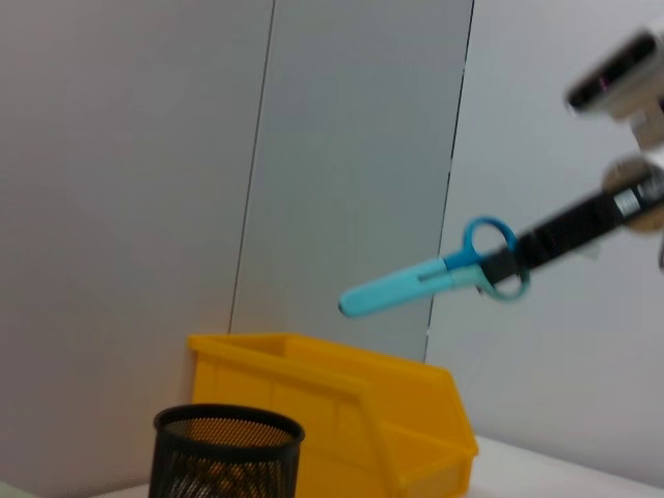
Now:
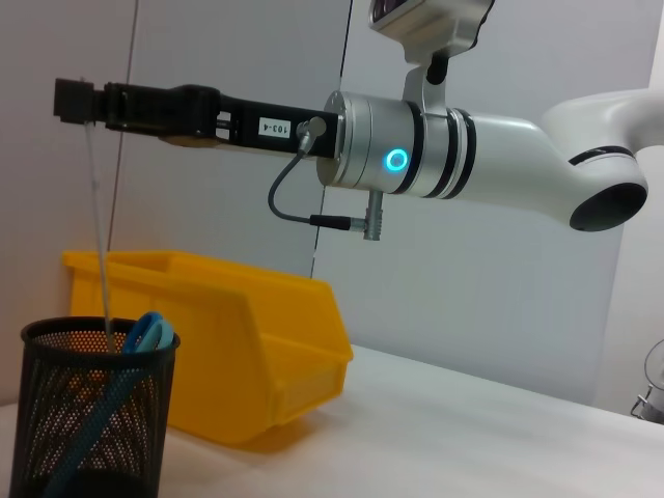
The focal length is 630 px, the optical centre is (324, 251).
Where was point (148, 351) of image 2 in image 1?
[275, 444]
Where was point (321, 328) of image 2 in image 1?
[442, 419]
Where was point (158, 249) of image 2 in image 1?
[275, 331]
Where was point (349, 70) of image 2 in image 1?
[461, 150]
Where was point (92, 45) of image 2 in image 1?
[223, 140]
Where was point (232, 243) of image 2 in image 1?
[346, 325]
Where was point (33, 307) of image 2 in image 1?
[160, 389]
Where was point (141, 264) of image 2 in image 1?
[260, 346]
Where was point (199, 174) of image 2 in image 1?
[316, 257]
